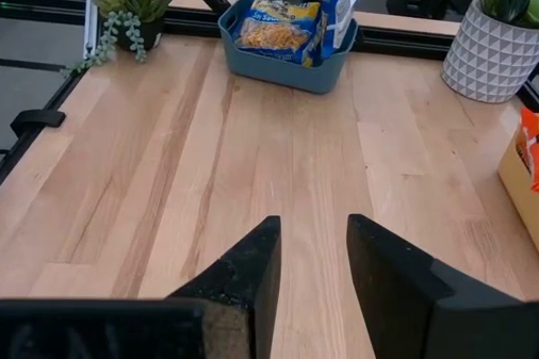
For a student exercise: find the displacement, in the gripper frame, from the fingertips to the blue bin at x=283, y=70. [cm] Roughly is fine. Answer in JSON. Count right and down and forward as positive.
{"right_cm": -1, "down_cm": -1, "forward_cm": 44}

